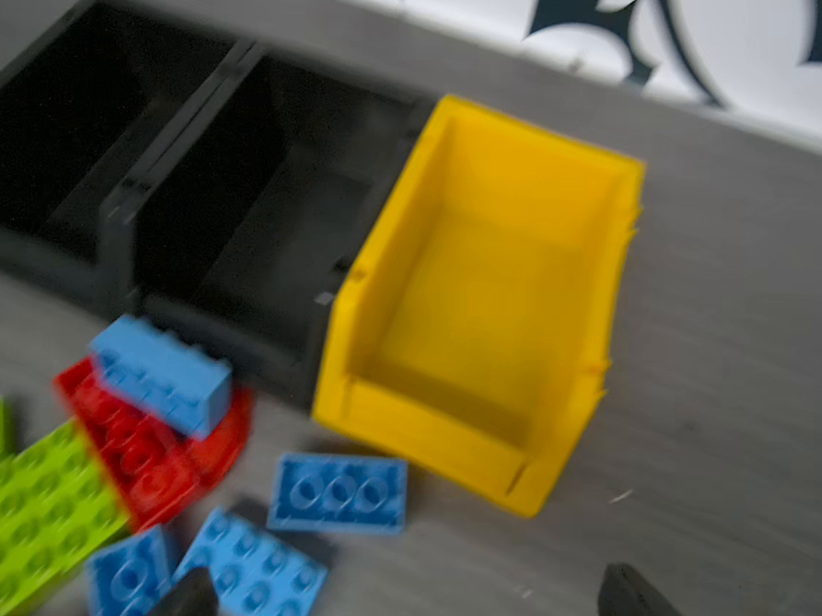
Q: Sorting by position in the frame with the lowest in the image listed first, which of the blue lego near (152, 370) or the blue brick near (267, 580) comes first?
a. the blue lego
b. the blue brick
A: b
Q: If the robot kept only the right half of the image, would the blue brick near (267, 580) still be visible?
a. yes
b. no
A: b
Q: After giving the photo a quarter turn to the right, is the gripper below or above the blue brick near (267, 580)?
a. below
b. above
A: a
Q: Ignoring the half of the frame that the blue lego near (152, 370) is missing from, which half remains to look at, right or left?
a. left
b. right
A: a
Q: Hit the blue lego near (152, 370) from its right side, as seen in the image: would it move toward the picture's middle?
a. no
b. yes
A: a
